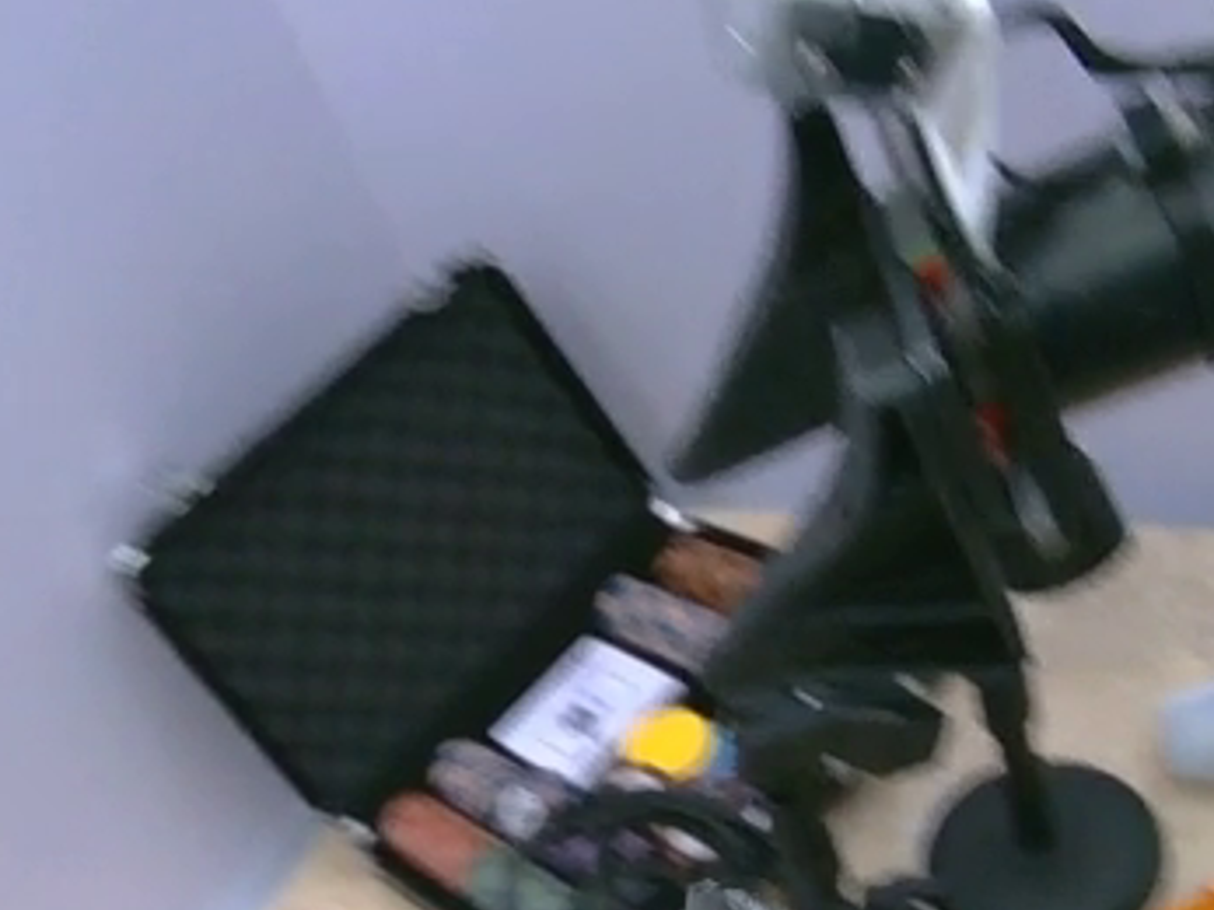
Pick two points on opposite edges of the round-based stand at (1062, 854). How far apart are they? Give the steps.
True size ≈ 10.2 cm
Edges: (942, 895), (1154, 824)
Size in pixels = √((1154 - 942)² + (895 - 824)²) = 224 px
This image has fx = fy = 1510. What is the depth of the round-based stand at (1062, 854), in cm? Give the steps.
Depth = focal length · true size / size in pixels = 1510 · 10.2 / 224 = 68.8 cm
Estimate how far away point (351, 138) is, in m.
0.968
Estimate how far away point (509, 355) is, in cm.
90.8
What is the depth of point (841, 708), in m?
0.453
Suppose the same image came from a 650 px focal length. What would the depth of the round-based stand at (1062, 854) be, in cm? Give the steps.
Depth = focal length · true size / size in pixels = 650 · 10.2 / 224 = 29.6 cm
